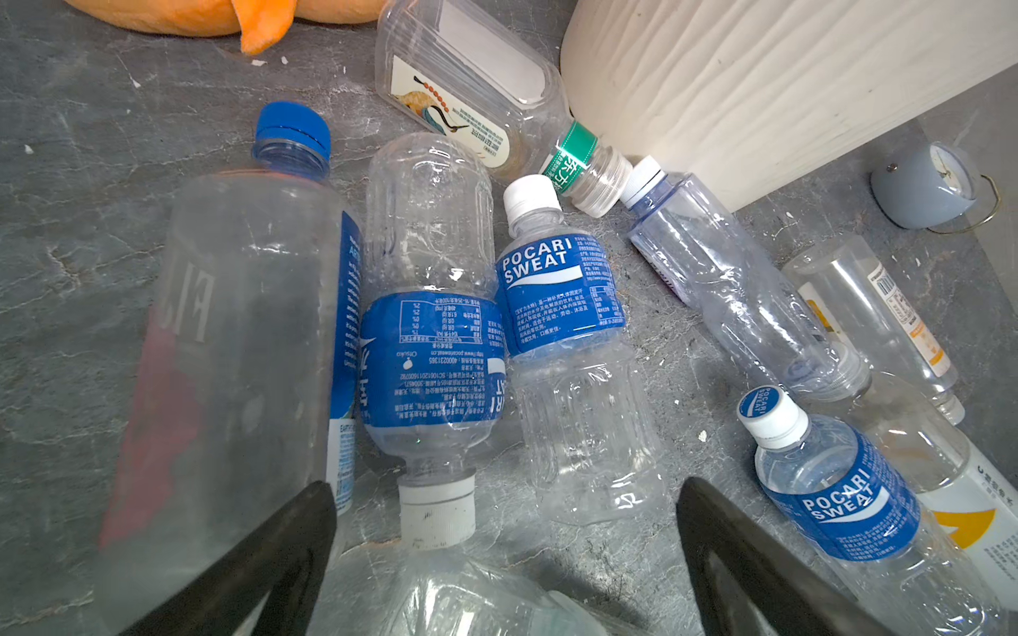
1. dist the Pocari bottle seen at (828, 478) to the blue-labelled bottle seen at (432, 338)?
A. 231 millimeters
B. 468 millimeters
A. 231 millimeters
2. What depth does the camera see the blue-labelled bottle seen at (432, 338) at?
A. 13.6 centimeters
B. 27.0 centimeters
A. 13.6 centimeters
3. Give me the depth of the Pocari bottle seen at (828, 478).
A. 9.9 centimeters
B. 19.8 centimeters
B. 19.8 centimeters
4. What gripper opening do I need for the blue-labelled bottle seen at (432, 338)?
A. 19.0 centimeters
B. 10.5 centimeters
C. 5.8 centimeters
C. 5.8 centimeters
